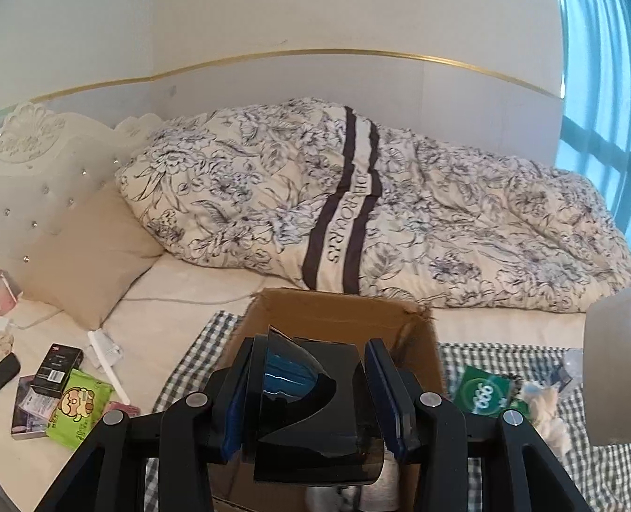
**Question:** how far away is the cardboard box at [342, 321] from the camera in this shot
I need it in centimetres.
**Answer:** approximately 37.8 cm

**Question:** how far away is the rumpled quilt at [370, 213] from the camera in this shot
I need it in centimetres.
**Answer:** approximately 72.7 cm

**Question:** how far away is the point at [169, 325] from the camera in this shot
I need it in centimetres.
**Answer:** approximately 50.7 cm

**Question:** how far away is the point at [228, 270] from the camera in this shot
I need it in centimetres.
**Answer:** approximately 67.4 cm

